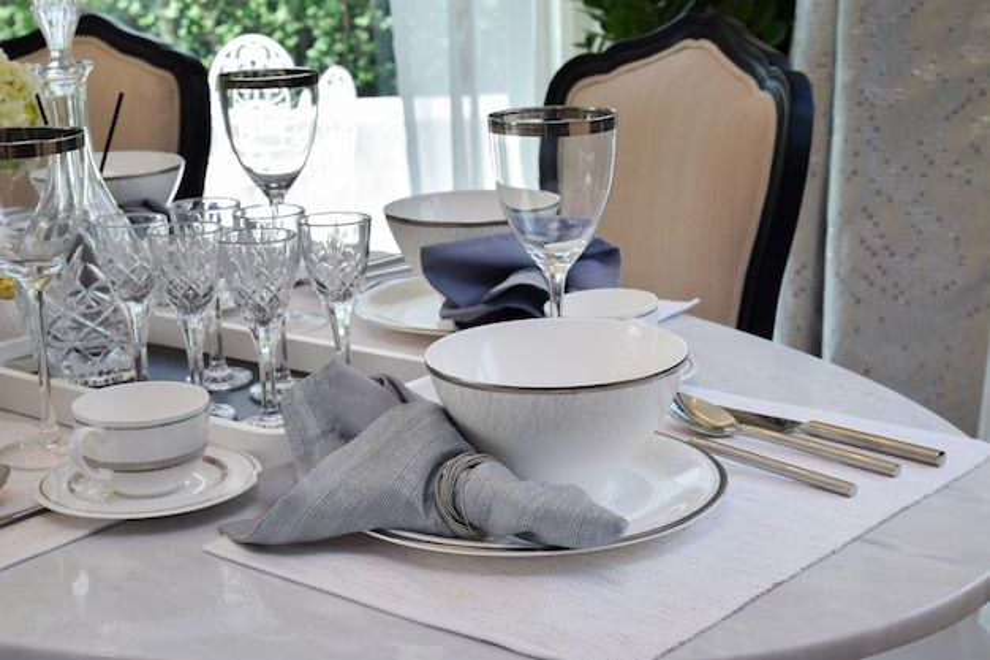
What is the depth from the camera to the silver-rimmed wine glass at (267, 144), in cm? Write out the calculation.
Edge pixels: (271, 68), (272, 204)
Actual size across the line of sight ≈ 13.3 cm
Size in the image = √((272 − 271)² + (204 − 68)²) = 136 px
Focal length ≈ 1350 px
Depth = focal length × actual size ÷ size in the image = 1350 × 13.3 ÷ 136 = 132.0 cm
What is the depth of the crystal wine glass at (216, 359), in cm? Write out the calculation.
Edge pixels: (203, 197), (218, 392)
Actual size across the line of sight ≈ 17.2 cm
Size in the image = √((218 − 203)² + (392 − 197)²) = 196 px
Depth = focal length × actual size ÷ size in the image = 1350 × 17.2 ÷ 196 = 118.5 cm
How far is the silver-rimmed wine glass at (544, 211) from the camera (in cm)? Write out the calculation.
Edge pixels: (553, 105), (553, 317)
Actual size across the line of sight ≈ 14.9 cm
Size in the image = 317 − 105 = 212 px
Depth = focal length × actual size ÷ size in the image = 1350 × 14.9 ÷ 212 = 94.9 cm
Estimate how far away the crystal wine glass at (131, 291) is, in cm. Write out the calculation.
Edge pixels: (157, 213), (136, 380)
Actual size across the line of sight ≈ 12.9 cm
Size in the image = √((157 − 136)² + (380 − 213)²) = 168 px
Depth = focal length × actual size ÷ size in the image = 1350 × 12.9 ÷ 168 = 103.7 cm
